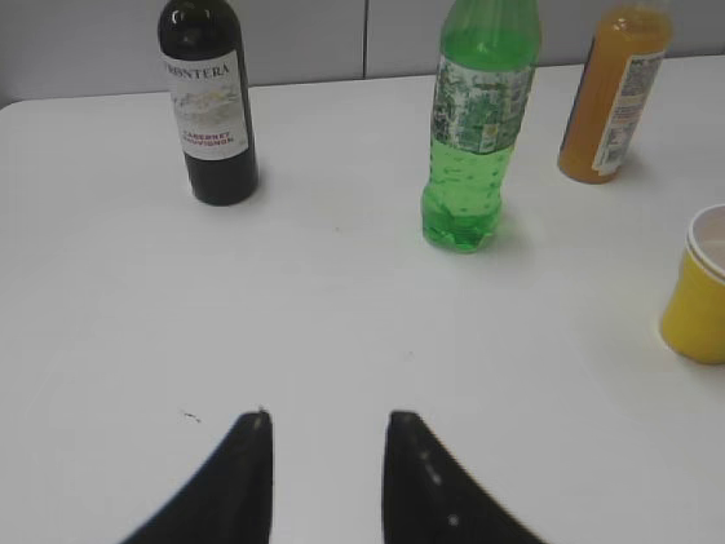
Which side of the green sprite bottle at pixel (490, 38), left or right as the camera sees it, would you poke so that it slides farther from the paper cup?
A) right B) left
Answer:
A) right
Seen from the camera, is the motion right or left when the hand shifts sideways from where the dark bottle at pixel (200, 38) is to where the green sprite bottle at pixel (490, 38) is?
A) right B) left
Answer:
A) right
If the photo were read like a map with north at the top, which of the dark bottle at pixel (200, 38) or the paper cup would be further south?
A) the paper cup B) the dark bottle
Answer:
A) the paper cup
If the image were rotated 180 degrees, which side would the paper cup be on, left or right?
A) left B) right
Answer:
A) left
